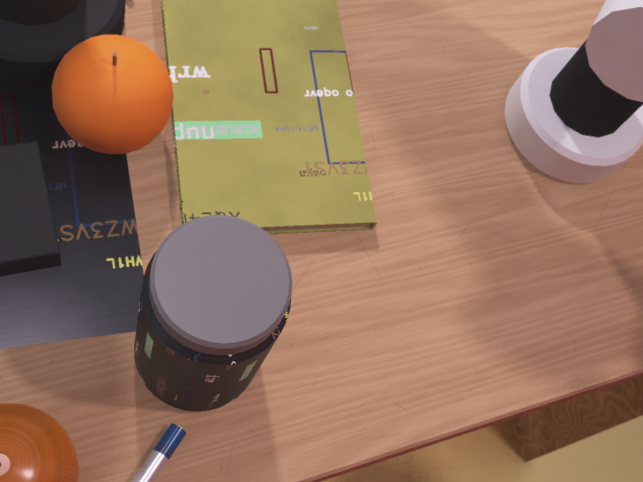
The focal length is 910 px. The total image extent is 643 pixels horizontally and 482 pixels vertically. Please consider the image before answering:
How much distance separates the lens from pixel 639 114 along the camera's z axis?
0.652 metres

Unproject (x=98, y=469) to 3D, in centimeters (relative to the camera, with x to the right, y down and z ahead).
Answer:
(-12.5, 12.8, 50.7)

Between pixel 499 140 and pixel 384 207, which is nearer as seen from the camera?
pixel 384 207

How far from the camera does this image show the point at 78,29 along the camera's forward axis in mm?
575

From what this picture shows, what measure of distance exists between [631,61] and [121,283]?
336mm

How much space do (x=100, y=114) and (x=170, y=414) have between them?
18.1 cm

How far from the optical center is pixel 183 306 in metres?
0.423

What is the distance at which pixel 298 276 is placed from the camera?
1.906ft

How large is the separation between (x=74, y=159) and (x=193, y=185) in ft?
0.256

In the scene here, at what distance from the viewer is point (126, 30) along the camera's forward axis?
0.624m

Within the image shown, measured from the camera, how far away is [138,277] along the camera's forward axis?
21.90 inches

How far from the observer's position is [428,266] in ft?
1.984

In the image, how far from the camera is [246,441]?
20.95 inches

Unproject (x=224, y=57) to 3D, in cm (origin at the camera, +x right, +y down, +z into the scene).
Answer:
(-6.6, -12.6, 61.9)

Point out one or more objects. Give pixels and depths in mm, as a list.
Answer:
- jar [210,311]: 425 mm
- book [265,110]: 610 mm
- battery [156,462]: 506 mm

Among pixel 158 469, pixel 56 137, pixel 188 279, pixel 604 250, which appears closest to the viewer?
pixel 188 279

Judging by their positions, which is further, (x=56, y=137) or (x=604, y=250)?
(x=604, y=250)

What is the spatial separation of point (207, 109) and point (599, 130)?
26.9cm
